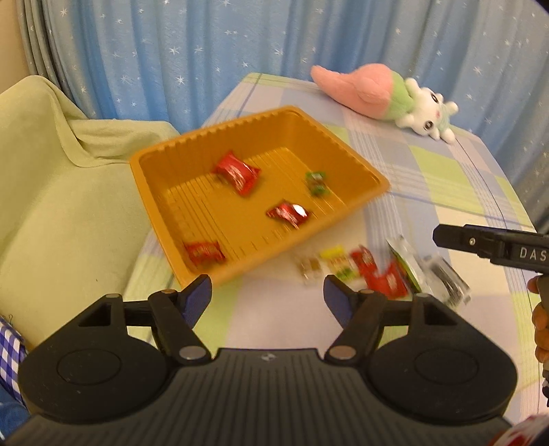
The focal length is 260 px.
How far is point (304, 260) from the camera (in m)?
0.29
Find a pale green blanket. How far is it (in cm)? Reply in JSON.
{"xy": [51, 178], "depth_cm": 76.5}
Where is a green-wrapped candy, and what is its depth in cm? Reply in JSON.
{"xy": [316, 184], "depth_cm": 35.8}
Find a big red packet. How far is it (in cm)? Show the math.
Position in the image: (237, 172)
Opposite edges: (218, 162), (255, 185)
Apparent span = √((255 - 218)² + (185 - 162)²) = 44 px
Actual span ≈ 5.9 cm
Distance = focal length · actual span / apparent span = 260 · 5.9 / 44 = 34.9 cm
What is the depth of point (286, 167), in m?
0.39
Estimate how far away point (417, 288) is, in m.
0.26
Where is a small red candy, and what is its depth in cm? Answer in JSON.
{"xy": [288, 213], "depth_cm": 31.7}
